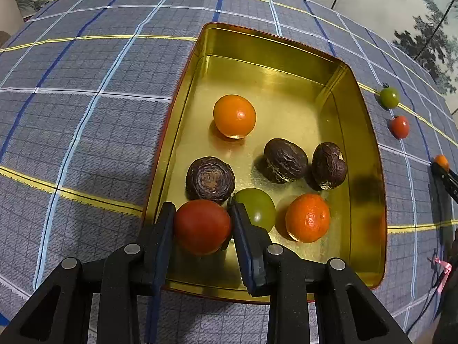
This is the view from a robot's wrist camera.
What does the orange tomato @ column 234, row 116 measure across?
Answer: 3.6 cm
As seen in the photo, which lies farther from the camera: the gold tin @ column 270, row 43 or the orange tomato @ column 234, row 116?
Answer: The gold tin
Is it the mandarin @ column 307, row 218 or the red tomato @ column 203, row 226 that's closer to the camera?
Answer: The red tomato
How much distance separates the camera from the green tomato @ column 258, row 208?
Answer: 12.9 cm
